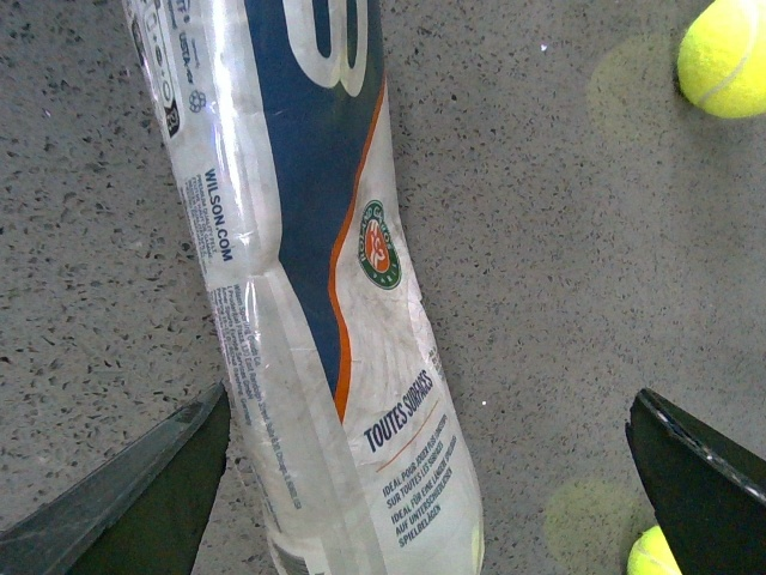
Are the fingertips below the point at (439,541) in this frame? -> No.
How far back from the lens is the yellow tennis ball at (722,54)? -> 0.252 metres.
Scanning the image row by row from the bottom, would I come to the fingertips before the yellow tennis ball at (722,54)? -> Yes.
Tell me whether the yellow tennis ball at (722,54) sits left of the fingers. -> No.
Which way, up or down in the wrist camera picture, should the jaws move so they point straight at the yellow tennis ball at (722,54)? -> Up.
